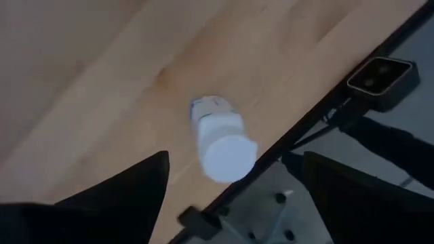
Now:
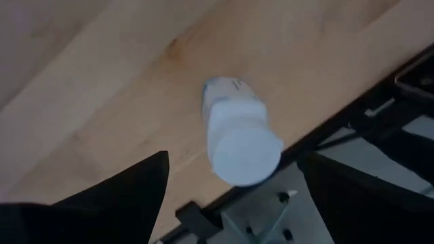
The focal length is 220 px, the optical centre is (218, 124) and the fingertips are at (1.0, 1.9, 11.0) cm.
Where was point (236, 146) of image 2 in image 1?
[221, 151]
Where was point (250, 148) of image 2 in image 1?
[232, 152]
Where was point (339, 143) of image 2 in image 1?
[313, 138]
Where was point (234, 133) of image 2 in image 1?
[218, 141]
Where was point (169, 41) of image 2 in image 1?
[158, 70]
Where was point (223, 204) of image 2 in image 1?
[219, 206]
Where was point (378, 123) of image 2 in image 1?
[342, 118]
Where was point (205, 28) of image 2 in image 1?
[187, 57]
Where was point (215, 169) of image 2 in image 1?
[206, 171]
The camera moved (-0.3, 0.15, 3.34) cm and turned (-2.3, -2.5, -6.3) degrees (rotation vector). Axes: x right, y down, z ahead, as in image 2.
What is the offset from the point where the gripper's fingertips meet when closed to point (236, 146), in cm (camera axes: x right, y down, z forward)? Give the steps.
In image 1: (221, 151)
Lens distortion: small
With the camera's turn undone = (221, 151) rotated by (2.3, 2.5, 6.3) degrees = (228, 143)
Disparity in x = 228 - 236 = -8 px, too small to triangulate
Depth: about 12.0 cm
Right of the camera = (x - centre x) * depth / focal length = (236 - 218) * 12.0 / 220 = 1.0 cm
Down from the camera = (y - centre y) * depth / focal length = (146 - 124) * 12.0 / 220 = 1.2 cm
Offset = (right, down, depth) - fingertips = (1.0, 1.2, 12.0) - (1.0, 1.9, 11.0) = (0.0, -0.7, 1.0) cm
Between the fingers? maybe
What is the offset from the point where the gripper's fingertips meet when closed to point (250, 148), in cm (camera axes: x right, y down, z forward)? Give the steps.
In image 1: (232, 152)
Lens distortion: small
With the camera's turn undone = (232, 152) rotated by (2.3, 2.5, 6.3) degrees = (239, 145)
Disparity in x = 239 - 250 = -11 px
Pixels from centre = 239 - 218 = 21 px
Depth = (focal length * move right - pixels from centre * move ahead) / disparity = (220 * (-0.3) - 21 * 3.34) / (-11) = (-66 - 70.14) / (-11) = -136.14 / (-11) = 12.4 cm
Right of the camera = (x - centre x) * depth / focal length = (250 - 218) * 12.4 / 220 = 1.8 cm
Down from the camera = (y - centre y) * depth / focal length = (148 - 124) * 12.4 / 220 = 1.4 cm
Offset = (right, down, depth) - fingertips = (1.8, 1.4, 12.4) - (1.0, 1.9, 11.0) = (0.8, -0.5, 1.4) cm
Between the fingers? no
